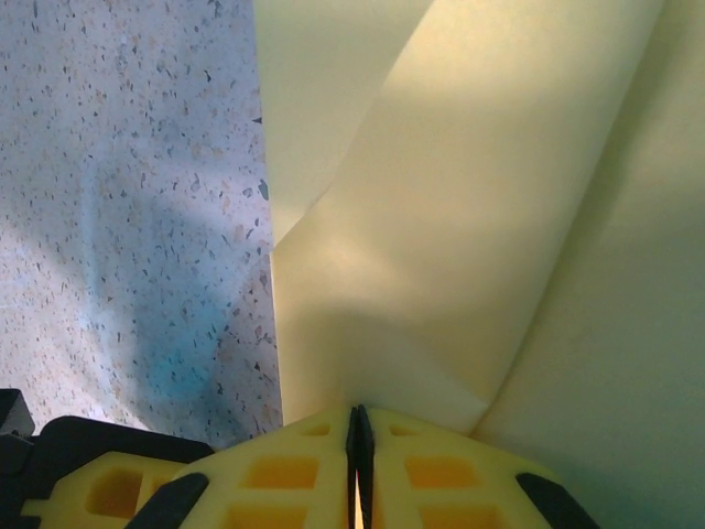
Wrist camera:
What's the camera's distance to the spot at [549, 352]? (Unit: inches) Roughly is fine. about 3in
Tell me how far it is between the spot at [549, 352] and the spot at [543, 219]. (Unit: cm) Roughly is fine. about 2cm
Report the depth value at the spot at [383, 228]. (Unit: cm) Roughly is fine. about 8cm
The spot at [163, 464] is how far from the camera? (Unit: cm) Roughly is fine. about 10cm
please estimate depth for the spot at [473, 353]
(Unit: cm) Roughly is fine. about 7cm
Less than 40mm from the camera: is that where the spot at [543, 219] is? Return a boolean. false
